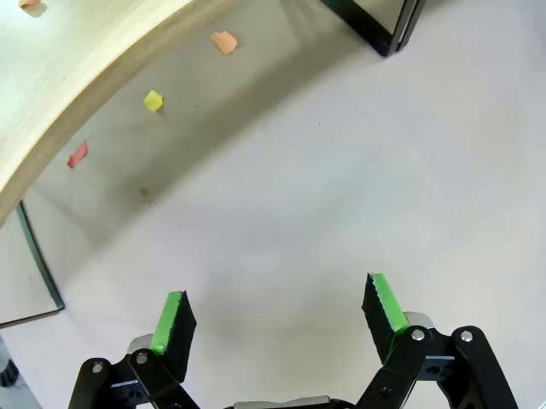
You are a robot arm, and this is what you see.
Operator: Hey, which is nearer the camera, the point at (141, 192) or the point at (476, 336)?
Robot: The point at (476, 336)
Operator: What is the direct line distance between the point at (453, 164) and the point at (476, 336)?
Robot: Approx. 17.4 centimetres
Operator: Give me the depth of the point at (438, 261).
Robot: Approx. 21.7 centimetres
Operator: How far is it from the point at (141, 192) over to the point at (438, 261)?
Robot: Approx. 24.4 centimetres
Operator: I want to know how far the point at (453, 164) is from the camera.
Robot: Approx. 22.0 centimetres
